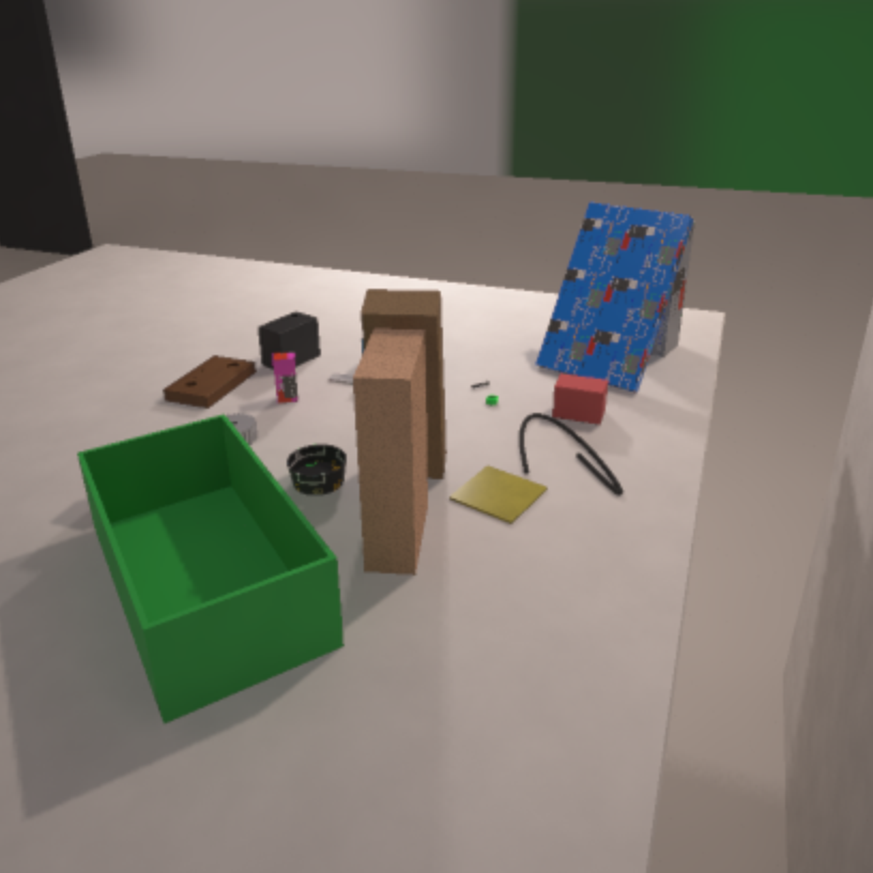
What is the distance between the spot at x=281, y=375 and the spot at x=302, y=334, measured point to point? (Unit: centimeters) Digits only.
11
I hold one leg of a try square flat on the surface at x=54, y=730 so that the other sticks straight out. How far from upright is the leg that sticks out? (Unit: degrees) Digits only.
0
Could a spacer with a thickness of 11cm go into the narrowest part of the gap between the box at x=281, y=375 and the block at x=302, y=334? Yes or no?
No
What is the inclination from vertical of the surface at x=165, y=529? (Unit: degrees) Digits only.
90
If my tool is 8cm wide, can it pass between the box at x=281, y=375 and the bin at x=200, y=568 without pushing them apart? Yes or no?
Yes
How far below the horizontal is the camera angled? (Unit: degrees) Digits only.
30
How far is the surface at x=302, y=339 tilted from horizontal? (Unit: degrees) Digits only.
89
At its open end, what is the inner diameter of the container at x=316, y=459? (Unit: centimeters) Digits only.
5
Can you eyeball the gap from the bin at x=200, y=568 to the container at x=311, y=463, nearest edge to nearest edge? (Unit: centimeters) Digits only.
4
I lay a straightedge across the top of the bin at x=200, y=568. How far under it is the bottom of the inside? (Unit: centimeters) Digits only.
7
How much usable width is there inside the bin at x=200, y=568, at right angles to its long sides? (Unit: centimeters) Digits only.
12
